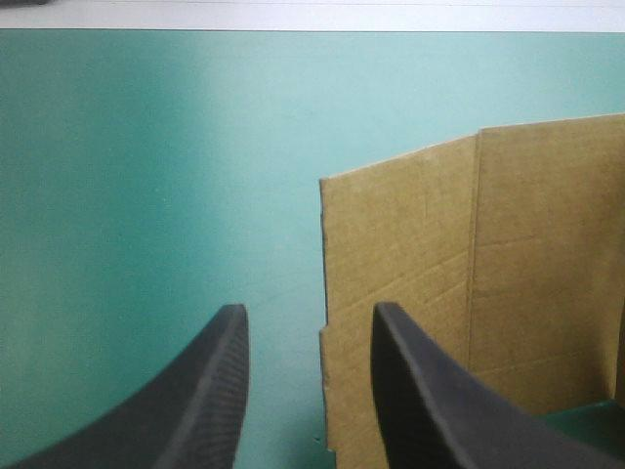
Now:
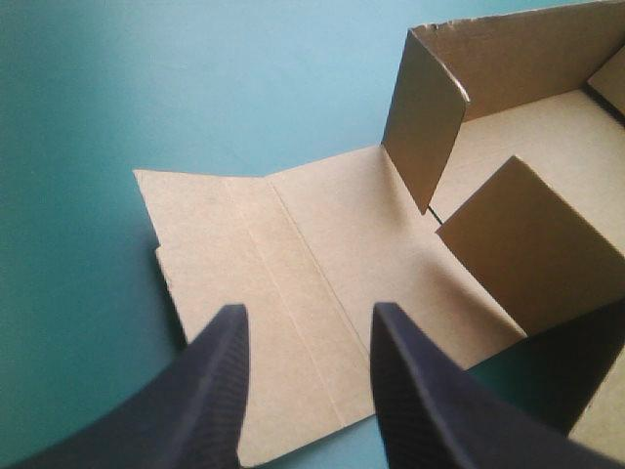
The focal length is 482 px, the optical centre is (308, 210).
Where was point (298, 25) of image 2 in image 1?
[402, 75]
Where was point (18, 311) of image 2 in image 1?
[153, 312]
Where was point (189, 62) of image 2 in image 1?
[303, 104]
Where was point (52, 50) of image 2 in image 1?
[187, 89]
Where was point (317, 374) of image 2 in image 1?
hidden
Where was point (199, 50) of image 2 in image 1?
[312, 94]
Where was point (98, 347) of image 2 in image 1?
hidden
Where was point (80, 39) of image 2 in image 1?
[211, 80]
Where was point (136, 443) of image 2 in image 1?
on the gripper
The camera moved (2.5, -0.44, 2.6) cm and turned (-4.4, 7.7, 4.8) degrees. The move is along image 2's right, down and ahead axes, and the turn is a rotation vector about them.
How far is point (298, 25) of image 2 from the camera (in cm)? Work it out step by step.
In image 1: (402, 75)
Lens distortion: small
Corrected for the turn = (402, 75) rotated by (4.4, -7.7, -4.8) degrees = (324, 32)
Parallax in x = 324 - 298 = 26 px
Pixels from centre = 324 - 308 = 16 px
Depth = (focal length · move right - pixels from centre · move ahead) / parallax = (482 · 2.5 - 16 · 2.6) / 26 = (1205 - 41.6) / 26 = 1163.4 / 26 = 44.7 cm
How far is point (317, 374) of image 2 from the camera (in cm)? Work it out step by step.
In image 1: hidden, so can't triangulate
Depth ≈ 25.6 cm
